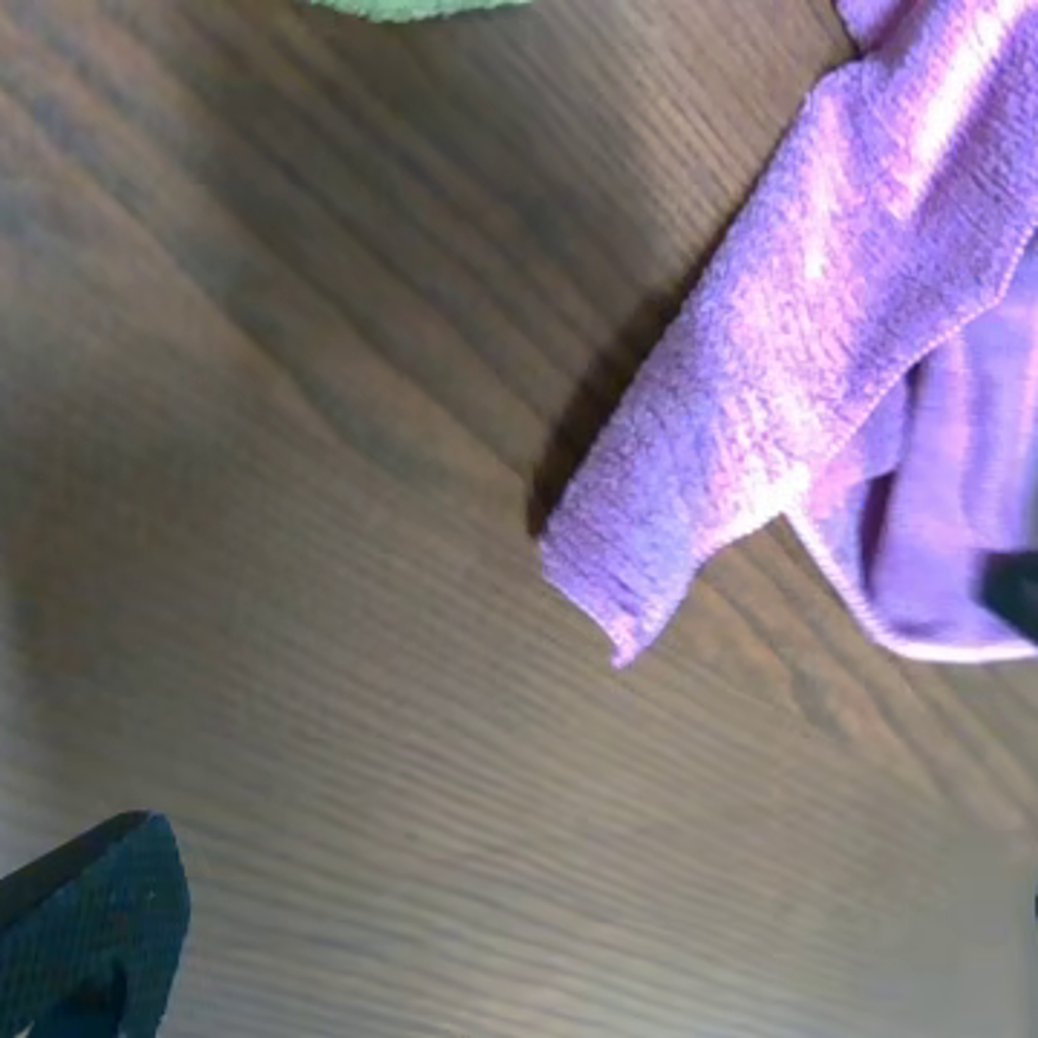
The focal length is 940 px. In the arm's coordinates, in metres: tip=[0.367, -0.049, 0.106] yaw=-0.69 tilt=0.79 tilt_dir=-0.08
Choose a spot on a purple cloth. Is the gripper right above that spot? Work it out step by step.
Purple cloth: at (834, 405)
Going straight down, the gripper lands at: (216, 669)
Gap right in the image ≈ 0.164 m
Gap up in the image ≈ 0.061 m
Image right, in the arm's axes = (cos(yaw), sin(yaw)) = (cos(-0.69), sin(-0.69)) = (0.771, -0.637)
Image up, in the arm's axes = (-sin(yaw), cos(yaw)) = (0.637, 0.771)
Move = gap right × image right + gap up × image up = 0.164 × (0.771, -0.637) + 0.061 × (0.637, 0.771) = (0.165, -0.057) m
New position = tip + move = (0.367, -0.049) + (0.165, -0.057) = (0.532, -0.106) m
Length of the move = √(0.165² + (-0.057)²) = 0.175 m
Lined up (within 0.02 m)? 0.175 ≥ 0.02, so no
